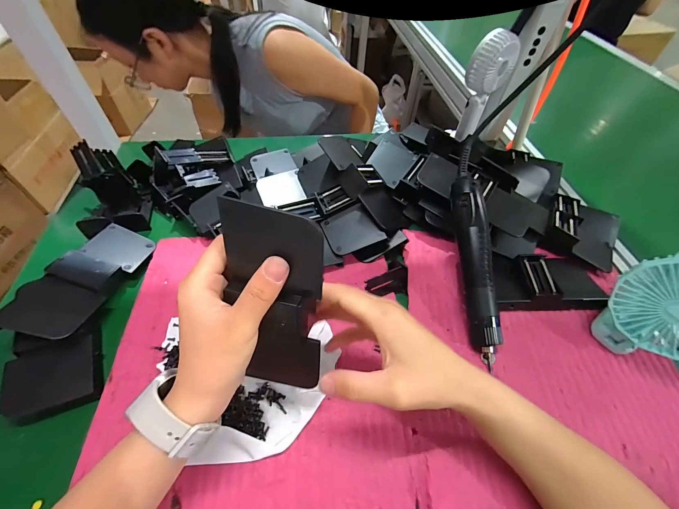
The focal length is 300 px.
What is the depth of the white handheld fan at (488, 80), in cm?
51.9
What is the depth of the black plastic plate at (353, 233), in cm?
39.7
